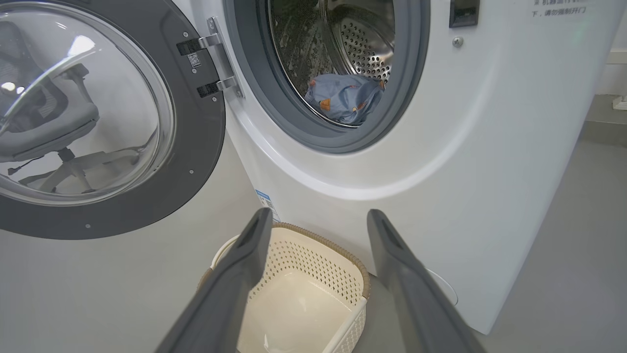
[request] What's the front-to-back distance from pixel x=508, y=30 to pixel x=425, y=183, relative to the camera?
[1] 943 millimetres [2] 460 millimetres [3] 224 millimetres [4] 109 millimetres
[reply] 4
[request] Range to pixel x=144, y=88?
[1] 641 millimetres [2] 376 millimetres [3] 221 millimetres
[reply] 2
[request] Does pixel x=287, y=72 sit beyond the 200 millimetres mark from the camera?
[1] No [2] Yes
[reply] 2
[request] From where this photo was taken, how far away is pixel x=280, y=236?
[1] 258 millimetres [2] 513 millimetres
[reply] 2
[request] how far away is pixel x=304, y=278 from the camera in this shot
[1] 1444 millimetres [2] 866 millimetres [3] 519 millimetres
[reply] 3
